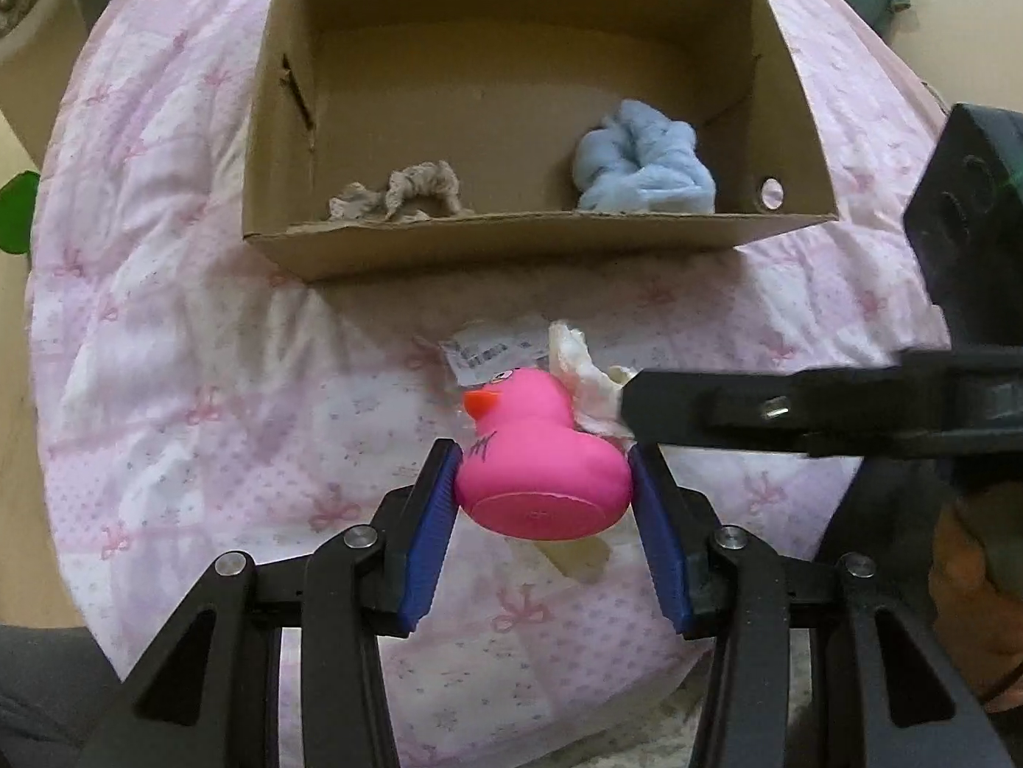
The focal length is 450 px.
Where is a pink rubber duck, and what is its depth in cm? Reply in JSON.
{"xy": [540, 463], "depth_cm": 9.6}
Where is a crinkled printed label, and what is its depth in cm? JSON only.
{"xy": [494, 349], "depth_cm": 20.3}
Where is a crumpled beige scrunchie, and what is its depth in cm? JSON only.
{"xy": [402, 192], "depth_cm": 22.8}
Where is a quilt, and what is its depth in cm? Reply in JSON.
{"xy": [205, 361], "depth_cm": 17.9}
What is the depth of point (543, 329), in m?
0.217
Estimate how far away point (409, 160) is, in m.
0.240
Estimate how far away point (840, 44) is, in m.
0.574
